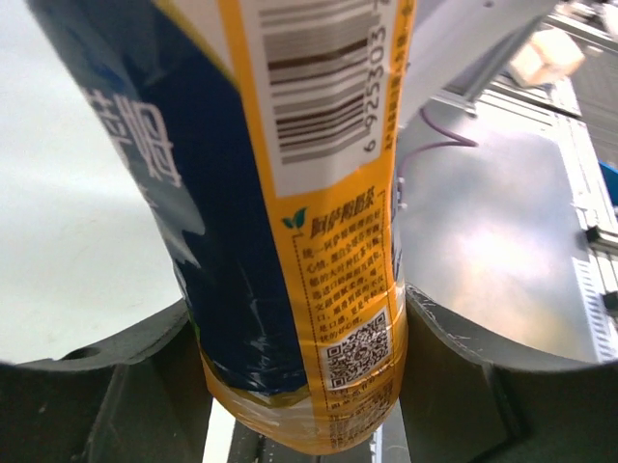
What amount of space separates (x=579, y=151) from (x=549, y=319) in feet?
1.385

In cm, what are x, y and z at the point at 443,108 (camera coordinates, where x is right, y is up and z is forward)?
(24.9, 23.9, 71.2)

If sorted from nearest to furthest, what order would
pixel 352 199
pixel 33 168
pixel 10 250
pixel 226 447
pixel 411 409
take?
1. pixel 352 199
2. pixel 411 409
3. pixel 226 447
4. pixel 10 250
5. pixel 33 168

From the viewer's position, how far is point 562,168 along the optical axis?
0.732 meters

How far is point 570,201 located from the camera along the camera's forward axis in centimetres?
69.4

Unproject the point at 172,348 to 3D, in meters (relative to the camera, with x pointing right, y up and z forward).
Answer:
(-0.032, -0.026, 0.085)

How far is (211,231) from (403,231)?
20.03 inches

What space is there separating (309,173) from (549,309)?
63.1 centimetres

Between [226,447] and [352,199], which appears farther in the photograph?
[226,447]

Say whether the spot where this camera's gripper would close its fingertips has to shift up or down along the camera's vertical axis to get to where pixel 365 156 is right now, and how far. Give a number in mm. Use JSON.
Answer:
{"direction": "up", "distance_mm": 31}

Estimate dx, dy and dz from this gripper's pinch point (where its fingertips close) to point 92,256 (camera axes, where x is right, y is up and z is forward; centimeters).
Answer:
(-24.7, -0.7, 27.4)

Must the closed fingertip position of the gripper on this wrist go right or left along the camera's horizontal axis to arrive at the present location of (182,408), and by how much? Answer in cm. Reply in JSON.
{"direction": "left", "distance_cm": 3.0}

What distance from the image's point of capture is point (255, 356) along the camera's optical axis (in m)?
0.088

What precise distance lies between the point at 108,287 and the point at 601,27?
135.7 centimetres

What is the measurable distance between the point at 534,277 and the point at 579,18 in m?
0.885

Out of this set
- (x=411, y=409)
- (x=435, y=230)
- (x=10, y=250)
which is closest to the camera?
(x=411, y=409)

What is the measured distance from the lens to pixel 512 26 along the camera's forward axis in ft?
1.110

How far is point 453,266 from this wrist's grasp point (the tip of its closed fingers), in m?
0.453

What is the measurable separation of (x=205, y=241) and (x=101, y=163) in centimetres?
48.5

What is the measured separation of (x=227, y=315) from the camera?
0.083m

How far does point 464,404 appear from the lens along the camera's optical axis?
0.069 meters

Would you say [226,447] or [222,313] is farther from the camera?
[226,447]

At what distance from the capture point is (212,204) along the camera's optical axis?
64 mm

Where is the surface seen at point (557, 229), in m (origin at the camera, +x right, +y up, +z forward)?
(0.426, 0.009, 0.649)

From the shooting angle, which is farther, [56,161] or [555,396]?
[56,161]

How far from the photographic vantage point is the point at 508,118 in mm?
757

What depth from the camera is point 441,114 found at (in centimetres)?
70.2
